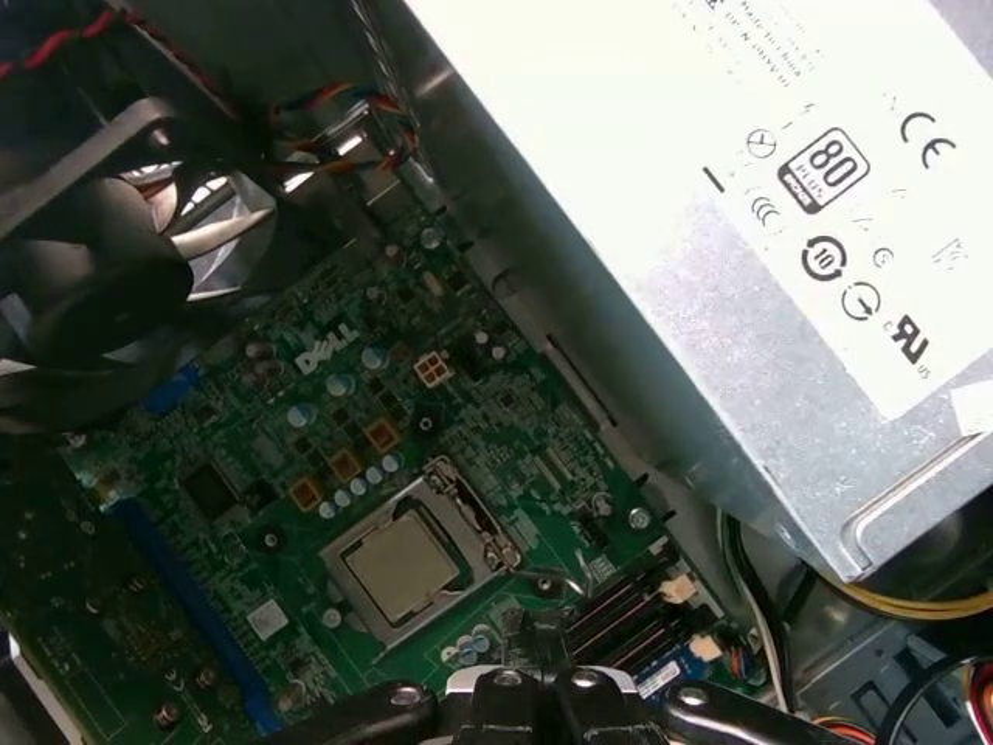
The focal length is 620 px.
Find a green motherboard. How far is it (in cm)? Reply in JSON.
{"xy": [370, 477], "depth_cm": 22.8}
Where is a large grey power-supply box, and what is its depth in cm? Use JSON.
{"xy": [767, 166], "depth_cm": 9.2}
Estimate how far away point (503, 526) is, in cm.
23.3
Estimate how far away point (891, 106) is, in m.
0.092
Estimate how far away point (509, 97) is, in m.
0.094
